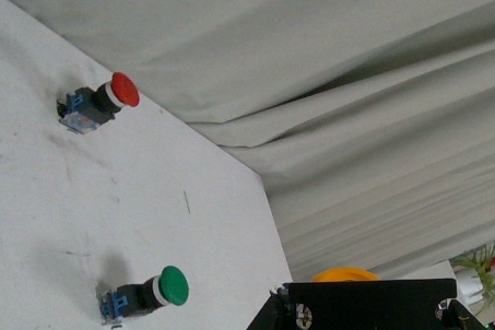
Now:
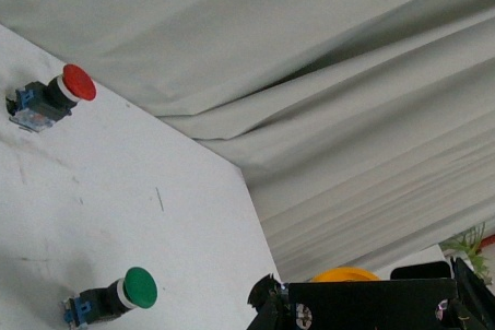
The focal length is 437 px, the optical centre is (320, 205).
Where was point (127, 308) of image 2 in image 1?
[160, 304]
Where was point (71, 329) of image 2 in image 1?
[107, 321]
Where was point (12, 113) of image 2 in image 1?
[62, 115]
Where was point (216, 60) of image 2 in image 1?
[248, 72]
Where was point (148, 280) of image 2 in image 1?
[181, 278]
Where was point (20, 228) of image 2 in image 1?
[65, 224]
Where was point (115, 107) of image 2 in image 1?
[150, 112]
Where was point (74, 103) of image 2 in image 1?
[119, 108]
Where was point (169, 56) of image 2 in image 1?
[205, 66]
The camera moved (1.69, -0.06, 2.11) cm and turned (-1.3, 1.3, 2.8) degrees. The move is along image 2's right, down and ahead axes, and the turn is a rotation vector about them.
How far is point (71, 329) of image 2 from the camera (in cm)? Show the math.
In image 1: (107, 321)
Lens distortion: small
Without the rotation = (107, 321) rotated by (1.3, -1.3, -2.8) degrees = (102, 322)
Shift in x = 102 - 71 = 31 px
Pixels from centre = 102 - 320 = -218 px
Depth = (focal length * move right - pixels from centre * move ahead) / shift = (437 * 1.69 - (-218) * 2.11) / 31 = (738.53 - (-459.98)) / 31 = 1198.51 / 31 = 38.7 cm
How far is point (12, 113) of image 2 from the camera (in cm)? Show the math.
In image 1: (62, 115)
Lens distortion: small
Without the rotation = (62, 115) rotated by (1.3, -1.3, -2.8) degrees = (43, 117)
Shift in x = 43 - 12 = 31 px
Pixels from centre = 43 - 320 = -277 px
Depth = (focal length * move right - pixels from centre * move ahead) / shift = (437 * 1.69 - (-277) * 2.11) / 31 = (738.53 - (-584.47)) / 31 = 1323 / 31 = 42.7 cm
